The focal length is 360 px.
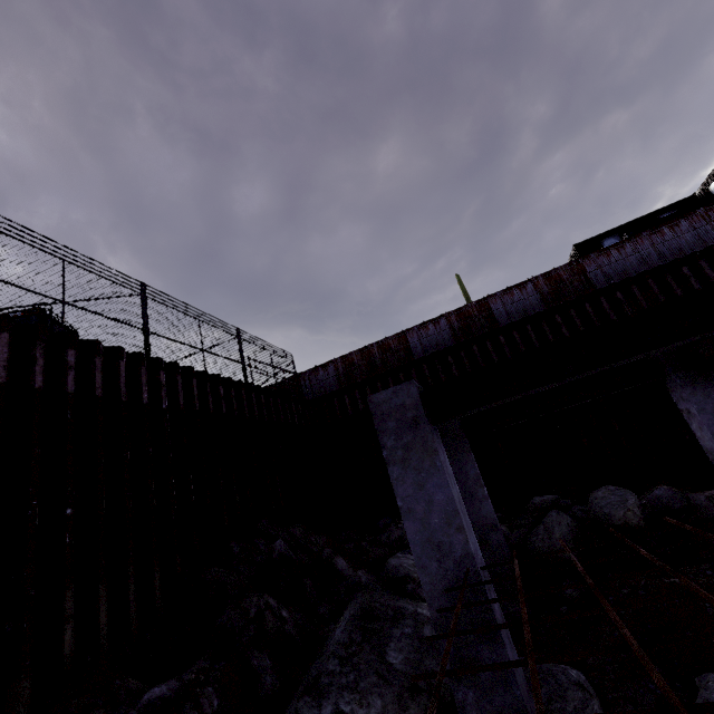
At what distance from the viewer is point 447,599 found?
3.51 m

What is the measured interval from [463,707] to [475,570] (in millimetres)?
1157

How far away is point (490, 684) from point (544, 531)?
5.83 m

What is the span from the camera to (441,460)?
152 inches

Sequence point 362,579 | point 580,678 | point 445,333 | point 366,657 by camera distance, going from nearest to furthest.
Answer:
point 580,678 < point 366,657 < point 362,579 < point 445,333

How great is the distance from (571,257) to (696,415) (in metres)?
16.9

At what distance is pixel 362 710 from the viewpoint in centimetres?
495

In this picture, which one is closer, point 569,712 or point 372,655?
point 569,712

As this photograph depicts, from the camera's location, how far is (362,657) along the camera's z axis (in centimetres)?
572

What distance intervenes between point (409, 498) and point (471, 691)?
171 centimetres

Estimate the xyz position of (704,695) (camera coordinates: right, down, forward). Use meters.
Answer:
(3.90, 3.80, 4.01)

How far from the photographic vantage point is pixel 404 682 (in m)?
5.43

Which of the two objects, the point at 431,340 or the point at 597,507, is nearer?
the point at 597,507

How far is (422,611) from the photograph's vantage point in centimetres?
691

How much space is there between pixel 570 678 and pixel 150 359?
379 inches

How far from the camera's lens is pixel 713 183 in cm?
1739

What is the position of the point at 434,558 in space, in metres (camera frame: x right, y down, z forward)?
(0.79, 2.05, 3.64)

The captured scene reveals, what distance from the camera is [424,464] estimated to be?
3.89 metres

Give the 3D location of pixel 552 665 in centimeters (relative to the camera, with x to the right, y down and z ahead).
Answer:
(280, 442, 511)

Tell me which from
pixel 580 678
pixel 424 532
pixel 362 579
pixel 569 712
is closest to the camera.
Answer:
pixel 424 532

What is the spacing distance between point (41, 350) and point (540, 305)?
16.4m

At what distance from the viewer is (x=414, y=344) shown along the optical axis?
17.0 m
